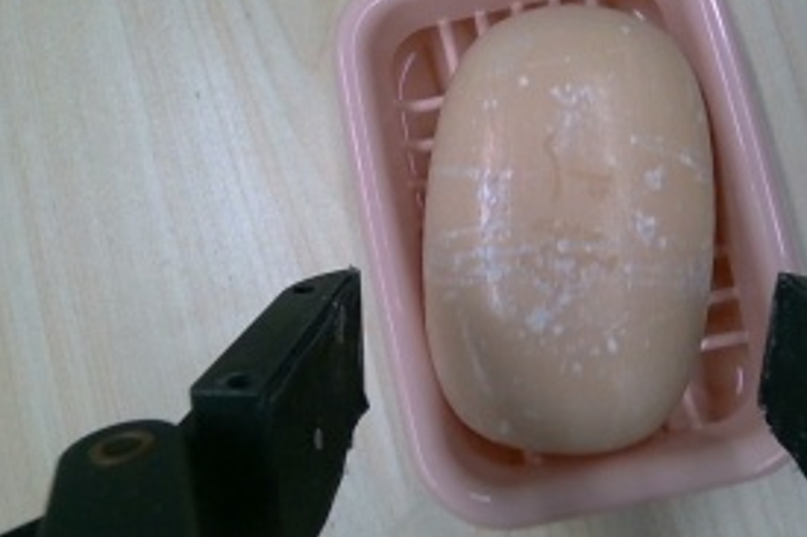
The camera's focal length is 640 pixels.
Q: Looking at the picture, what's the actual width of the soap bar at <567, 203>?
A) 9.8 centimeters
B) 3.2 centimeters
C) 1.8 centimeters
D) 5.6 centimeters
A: D
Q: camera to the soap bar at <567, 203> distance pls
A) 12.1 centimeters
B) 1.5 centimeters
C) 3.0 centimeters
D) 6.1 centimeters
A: A
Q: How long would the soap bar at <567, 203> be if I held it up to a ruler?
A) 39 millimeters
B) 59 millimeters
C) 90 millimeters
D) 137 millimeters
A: C
